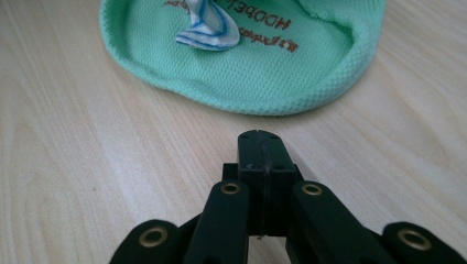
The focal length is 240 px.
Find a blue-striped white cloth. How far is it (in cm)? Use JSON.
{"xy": [213, 35], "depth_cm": 13.4}
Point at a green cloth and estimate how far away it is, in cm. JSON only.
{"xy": [299, 58], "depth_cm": 13.4}
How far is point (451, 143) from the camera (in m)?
0.11
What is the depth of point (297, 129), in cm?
12.0
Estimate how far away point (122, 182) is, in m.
0.12
